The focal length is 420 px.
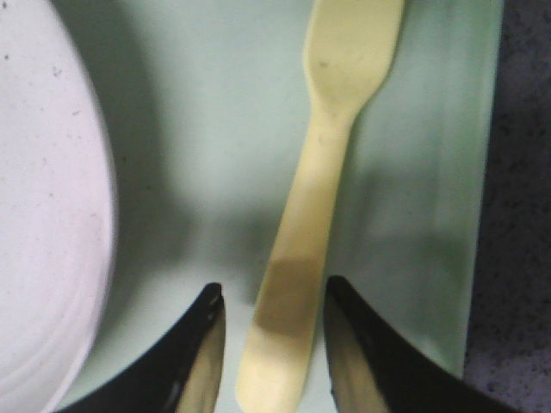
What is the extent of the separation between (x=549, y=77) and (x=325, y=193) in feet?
0.239

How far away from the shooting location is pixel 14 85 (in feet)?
0.457

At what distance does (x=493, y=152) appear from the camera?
0.129m

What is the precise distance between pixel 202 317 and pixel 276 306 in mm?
48

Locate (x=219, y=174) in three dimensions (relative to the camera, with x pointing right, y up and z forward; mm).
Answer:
(-18, 7, 139)

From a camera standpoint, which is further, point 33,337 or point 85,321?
point 33,337

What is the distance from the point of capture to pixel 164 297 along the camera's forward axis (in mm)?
148

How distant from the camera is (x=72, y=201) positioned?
137mm

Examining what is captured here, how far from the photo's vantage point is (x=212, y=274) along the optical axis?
144mm

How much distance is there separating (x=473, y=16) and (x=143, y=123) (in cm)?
10.3

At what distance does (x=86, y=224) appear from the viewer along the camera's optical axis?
133 millimetres

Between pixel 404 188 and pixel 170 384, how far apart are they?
90 millimetres

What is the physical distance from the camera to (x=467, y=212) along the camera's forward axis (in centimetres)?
12.6

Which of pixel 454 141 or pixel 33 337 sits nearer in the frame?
pixel 454 141

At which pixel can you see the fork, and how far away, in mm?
[314, 216], 130 mm

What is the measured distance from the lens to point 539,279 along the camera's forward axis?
0.131 m

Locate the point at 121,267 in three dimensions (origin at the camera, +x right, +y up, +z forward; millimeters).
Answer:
(-53, -25, 148)
